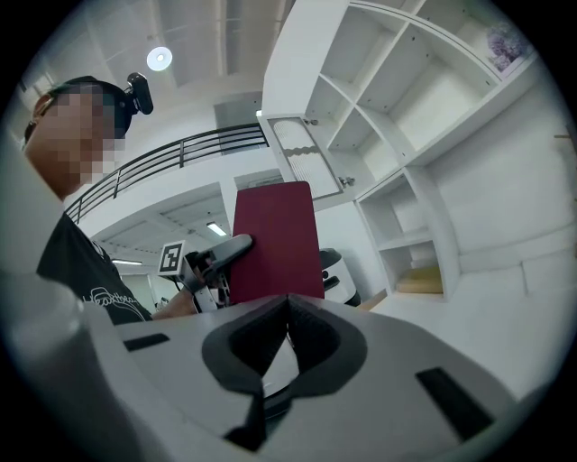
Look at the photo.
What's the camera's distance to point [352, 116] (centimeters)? 45.6 cm
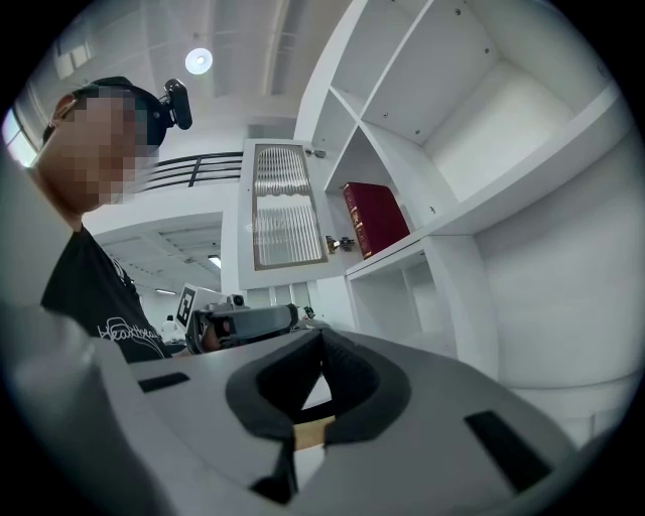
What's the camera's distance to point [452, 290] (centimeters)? 18.5 cm
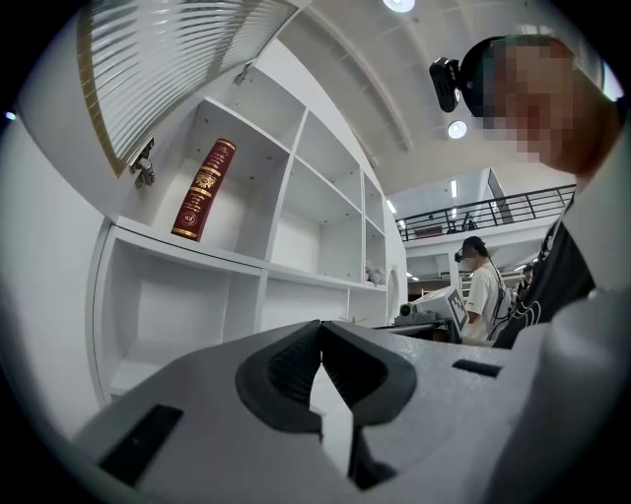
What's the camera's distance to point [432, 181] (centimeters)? 374.7 cm
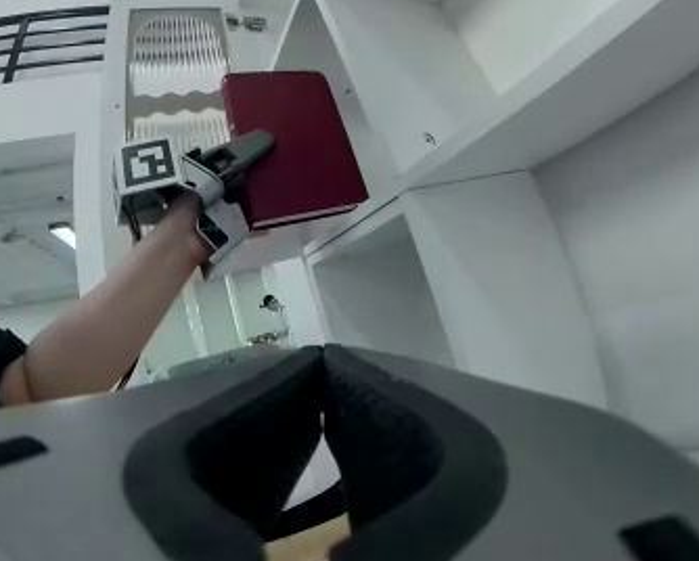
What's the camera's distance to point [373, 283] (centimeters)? 53.9 cm
